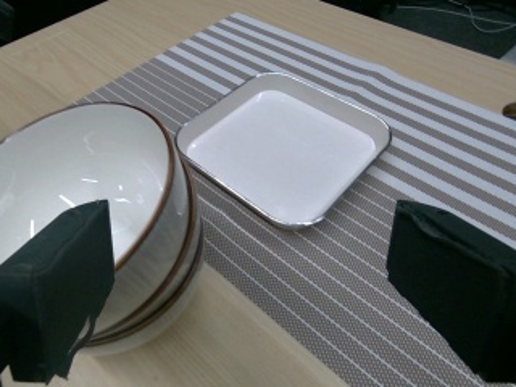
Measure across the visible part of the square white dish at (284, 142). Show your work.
Real span ≈ 14.5 cm
Edge pixels: (224, 98), (347, 186)
Span in pixels = √((347 − 224)² + (186 − 98)²) = 151 px
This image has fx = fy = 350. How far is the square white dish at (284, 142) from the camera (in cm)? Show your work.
Depth = focal length × real span / span in pixels = 350 × 14.5 / 151 = 33.6 cm
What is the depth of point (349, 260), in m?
0.251
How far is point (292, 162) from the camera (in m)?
0.309
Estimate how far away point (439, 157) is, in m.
0.307
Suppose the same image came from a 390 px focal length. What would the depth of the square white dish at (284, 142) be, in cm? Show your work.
Depth = focal length × real span / span in pixels = 390 × 14.5 / 151 = 37.5 cm
